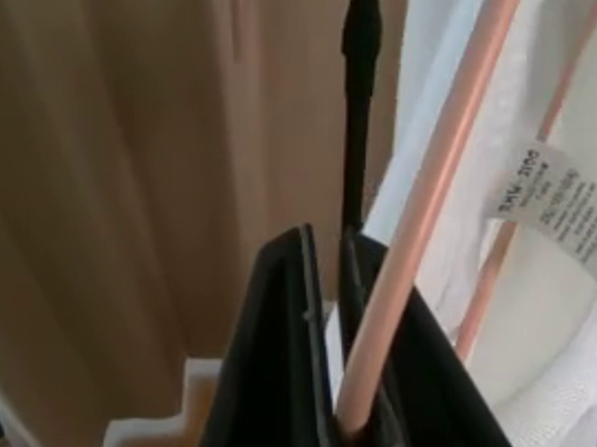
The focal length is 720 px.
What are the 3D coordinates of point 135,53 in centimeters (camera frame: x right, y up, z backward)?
(-17.8, 18.3, -79.1)

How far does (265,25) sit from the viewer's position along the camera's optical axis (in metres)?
0.865

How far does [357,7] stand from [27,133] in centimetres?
36.1

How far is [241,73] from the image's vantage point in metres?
0.832

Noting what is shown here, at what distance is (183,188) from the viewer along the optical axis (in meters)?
0.951

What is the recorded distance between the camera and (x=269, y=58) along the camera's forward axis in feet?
2.968

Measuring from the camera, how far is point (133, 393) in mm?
1132

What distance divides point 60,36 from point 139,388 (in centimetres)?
60.7

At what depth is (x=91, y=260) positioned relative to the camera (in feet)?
2.912

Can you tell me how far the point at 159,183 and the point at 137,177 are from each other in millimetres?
30

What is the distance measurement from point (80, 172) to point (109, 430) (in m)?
0.632

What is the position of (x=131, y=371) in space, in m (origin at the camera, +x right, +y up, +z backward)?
(-0.258, -0.226, -1.080)

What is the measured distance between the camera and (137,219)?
38.33 inches

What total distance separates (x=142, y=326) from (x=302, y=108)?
380 mm

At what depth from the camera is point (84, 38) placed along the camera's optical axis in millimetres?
767

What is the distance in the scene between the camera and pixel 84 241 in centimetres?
86.0

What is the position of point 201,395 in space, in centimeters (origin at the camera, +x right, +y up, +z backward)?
(-17.8, -31.2, -128.1)

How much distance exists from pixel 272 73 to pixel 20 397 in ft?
1.737
